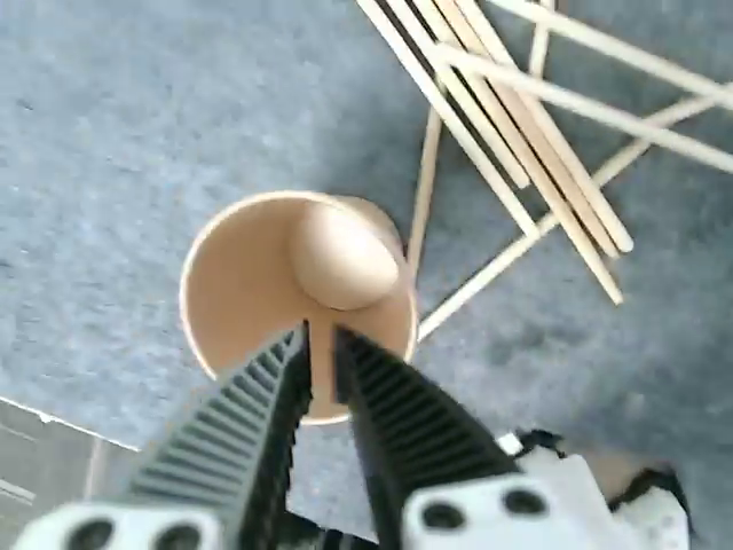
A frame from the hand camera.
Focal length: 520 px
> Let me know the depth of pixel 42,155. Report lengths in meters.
0.24
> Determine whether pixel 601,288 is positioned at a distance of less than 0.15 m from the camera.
No.
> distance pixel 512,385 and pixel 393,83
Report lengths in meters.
0.14
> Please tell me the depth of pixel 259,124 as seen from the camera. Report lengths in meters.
0.23
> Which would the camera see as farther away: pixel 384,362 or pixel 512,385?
pixel 512,385
